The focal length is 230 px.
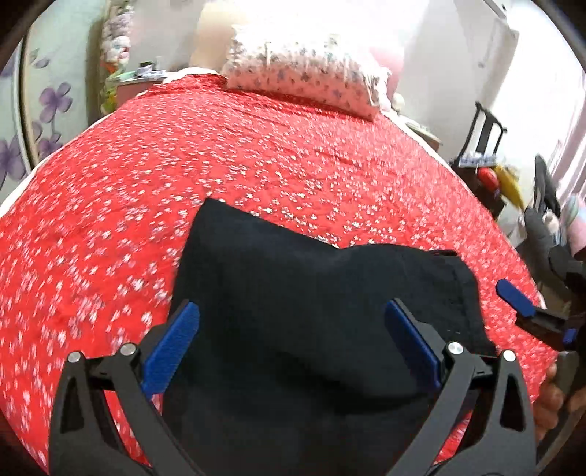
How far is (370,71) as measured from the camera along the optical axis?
750mm

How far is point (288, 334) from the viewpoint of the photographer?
0.135 m

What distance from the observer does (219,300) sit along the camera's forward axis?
144 millimetres

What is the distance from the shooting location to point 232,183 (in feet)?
1.094

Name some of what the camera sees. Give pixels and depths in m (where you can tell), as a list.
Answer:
- flowered pillow (304, 84): 0.769 m
- red flowered bedspread (220, 165): 0.365 m
- black pants (315, 315)

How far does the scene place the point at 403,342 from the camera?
0.082 m

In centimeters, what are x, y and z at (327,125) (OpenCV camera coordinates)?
(11.7, -38.0, 68.1)

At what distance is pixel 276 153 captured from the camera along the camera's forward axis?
452 millimetres

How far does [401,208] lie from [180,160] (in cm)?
42.9

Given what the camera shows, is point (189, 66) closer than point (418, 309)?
No

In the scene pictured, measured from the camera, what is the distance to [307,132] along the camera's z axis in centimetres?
57.9

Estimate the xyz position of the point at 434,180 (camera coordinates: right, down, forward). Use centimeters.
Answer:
(46.7, -19.0, 61.2)

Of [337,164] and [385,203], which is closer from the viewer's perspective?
[385,203]

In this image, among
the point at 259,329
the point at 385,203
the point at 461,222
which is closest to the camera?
the point at 259,329

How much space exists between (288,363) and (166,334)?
0.264 feet

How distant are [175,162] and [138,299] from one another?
0.264 m

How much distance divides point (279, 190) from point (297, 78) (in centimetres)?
70.6

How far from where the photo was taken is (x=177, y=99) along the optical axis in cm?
60.5
